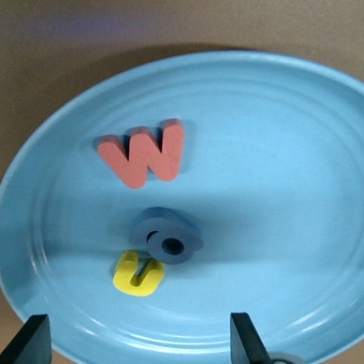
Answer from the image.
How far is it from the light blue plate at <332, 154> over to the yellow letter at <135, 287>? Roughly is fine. 5 inches
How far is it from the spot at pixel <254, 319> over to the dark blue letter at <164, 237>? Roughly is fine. 3 inches
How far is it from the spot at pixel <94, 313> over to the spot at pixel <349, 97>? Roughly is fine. 7 inches
